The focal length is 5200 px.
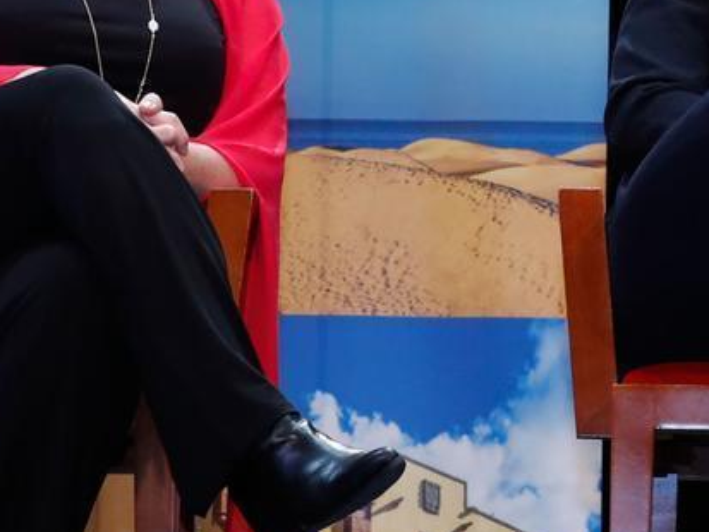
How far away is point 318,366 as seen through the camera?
25.8ft

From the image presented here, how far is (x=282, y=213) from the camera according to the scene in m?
7.99

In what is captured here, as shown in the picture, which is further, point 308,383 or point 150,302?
point 308,383

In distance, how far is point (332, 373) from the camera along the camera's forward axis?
7.86 m

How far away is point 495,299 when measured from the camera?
783 cm

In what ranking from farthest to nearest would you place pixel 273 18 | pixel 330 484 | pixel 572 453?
pixel 572 453, pixel 273 18, pixel 330 484

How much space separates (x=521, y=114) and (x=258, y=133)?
1.70 meters

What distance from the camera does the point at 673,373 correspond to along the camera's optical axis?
18.9ft

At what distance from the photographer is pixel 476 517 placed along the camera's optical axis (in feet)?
25.4

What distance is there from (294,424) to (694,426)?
0.50 meters

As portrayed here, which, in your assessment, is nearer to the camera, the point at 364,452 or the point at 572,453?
the point at 364,452

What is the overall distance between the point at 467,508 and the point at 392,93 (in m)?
0.68

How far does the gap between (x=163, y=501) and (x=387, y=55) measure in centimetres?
246

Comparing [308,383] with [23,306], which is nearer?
[23,306]

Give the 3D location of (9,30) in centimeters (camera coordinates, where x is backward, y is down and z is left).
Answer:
(-623, -28, 41)

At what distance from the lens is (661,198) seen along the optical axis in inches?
220

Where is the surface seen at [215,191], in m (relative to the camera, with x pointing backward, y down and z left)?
(-5.94, -0.09, 0.16)

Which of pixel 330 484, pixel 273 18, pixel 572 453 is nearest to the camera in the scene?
pixel 330 484

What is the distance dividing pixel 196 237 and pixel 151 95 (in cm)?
46

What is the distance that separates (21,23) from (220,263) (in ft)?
2.58

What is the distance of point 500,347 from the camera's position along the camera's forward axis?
7.81m

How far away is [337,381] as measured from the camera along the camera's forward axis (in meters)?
7.86

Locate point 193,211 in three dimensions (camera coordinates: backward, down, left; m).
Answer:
(-5.52, -0.06, 0.17)
